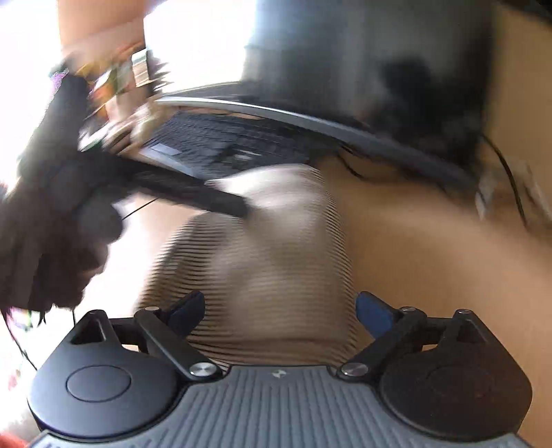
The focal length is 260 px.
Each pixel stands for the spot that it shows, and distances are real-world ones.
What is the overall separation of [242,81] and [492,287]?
41.6cm

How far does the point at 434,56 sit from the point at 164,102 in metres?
0.61

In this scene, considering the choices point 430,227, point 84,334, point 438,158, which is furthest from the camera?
point 430,227

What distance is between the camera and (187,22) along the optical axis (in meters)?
0.35

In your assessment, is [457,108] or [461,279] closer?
[457,108]

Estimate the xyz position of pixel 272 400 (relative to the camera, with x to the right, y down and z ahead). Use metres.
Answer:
(-0.002, 0.036, 0.047)

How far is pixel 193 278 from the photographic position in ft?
0.45

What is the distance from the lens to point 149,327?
0.235ft

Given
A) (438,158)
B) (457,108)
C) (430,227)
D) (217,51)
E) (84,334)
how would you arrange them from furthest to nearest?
(217,51) → (430,227) → (438,158) → (457,108) → (84,334)

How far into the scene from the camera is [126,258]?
0.861 feet

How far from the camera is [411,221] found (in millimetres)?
282

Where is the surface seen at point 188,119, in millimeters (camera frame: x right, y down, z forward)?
(-203, -249, 498)

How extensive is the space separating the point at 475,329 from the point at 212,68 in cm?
47.7

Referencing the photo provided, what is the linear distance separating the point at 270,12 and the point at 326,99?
145 millimetres

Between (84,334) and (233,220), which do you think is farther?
(233,220)

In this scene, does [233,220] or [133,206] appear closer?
[233,220]

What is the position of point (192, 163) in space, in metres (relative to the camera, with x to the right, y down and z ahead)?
(-0.145, -0.115, 0.393)

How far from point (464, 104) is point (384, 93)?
0.249 ft

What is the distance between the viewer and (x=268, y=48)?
10.38 inches

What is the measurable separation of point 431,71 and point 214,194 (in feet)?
0.64

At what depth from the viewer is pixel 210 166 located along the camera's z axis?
36.8 centimetres

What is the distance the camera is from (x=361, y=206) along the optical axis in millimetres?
307

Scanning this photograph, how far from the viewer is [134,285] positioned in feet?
0.77
